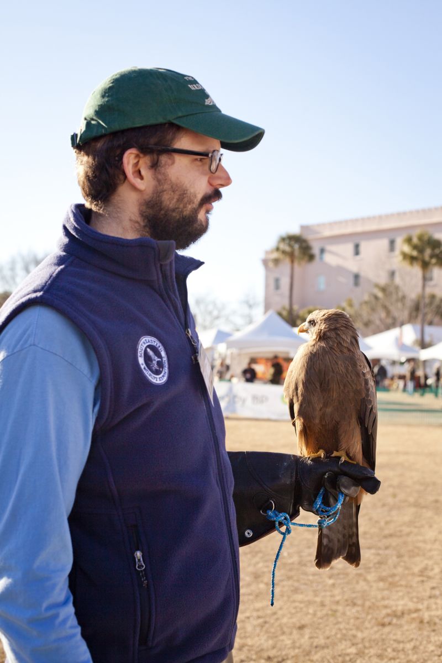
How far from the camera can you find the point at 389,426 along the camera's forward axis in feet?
59.8

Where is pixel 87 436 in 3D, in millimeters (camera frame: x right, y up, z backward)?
(-304, -239, -1408)

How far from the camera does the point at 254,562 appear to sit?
5.69 meters

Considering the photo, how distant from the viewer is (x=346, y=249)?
67.0 metres

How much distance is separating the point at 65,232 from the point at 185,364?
0.49m

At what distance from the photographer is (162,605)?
4.91ft

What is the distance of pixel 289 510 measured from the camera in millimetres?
2555

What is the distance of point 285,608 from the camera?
4656 mm

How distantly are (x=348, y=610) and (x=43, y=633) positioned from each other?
389cm

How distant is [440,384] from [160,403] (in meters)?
31.8

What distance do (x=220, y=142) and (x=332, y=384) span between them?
196 centimetres

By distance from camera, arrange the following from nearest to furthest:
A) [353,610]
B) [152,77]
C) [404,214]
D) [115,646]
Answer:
[115,646]
[152,77]
[353,610]
[404,214]

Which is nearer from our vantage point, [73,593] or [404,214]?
[73,593]

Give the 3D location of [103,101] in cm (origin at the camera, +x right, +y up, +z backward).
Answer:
(-33, 65, -176)

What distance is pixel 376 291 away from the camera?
198 ft

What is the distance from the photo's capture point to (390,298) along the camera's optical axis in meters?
54.9

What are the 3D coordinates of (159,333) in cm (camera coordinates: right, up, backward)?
(-17, -1, -166)

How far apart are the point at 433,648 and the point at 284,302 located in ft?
211

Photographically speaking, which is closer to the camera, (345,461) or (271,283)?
(345,461)

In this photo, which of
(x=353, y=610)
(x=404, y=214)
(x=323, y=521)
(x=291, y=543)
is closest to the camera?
(x=323, y=521)

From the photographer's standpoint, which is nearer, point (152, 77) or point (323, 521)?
point (152, 77)

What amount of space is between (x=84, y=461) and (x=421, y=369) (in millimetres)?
38921

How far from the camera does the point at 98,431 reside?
1.48 meters
